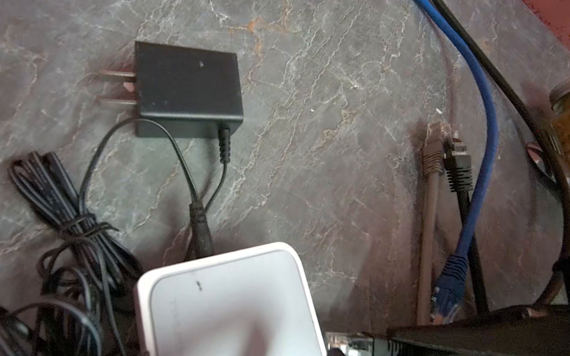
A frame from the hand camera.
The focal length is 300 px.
the point at column 21, row 146 camera range: 11.5 cm
larger camera distance the point at column 527, row 111 or the point at column 192, row 23: The point at column 527, row 111
depth at the point at column 135, row 183: 13.3 cm
depth at the point at column 380, row 292: 17.7 cm
closest to lens, the point at column 392, row 307 or the point at column 270, row 266: The point at column 270, row 266
est. distance the point at column 270, row 266 to the point at column 192, row 23: 14.4 cm
